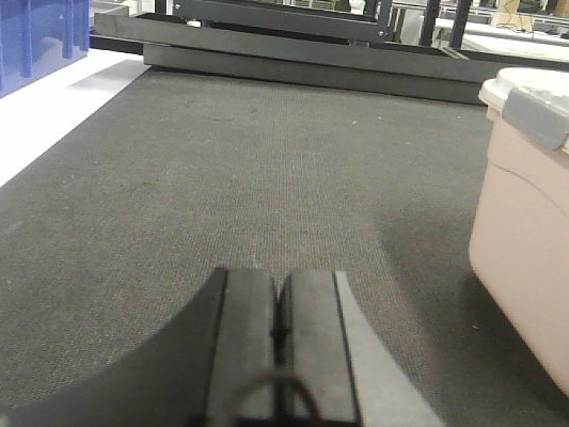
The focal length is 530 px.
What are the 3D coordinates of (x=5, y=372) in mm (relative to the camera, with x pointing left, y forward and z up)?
(147, 278, -83)

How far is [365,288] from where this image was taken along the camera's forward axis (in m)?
0.39

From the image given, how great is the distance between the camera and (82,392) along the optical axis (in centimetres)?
7.0

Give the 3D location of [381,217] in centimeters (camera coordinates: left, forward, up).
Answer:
(-9.2, 50.6, -0.3)

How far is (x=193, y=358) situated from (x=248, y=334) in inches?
0.43

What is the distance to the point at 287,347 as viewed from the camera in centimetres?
8.6

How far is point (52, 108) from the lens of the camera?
0.73 metres

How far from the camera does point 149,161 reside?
1.889 feet

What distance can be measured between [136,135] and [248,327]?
60.7cm

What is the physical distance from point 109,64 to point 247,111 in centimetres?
40.3

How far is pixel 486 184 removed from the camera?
0.38 meters

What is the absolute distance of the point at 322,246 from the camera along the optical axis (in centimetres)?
44.2

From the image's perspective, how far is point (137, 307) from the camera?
0.34m

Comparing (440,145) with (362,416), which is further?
(440,145)

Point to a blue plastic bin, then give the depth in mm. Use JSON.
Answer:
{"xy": [2, 25], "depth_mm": 739}

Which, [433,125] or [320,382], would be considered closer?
[320,382]

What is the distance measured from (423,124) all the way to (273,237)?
47.1 centimetres

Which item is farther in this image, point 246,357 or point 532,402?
point 532,402
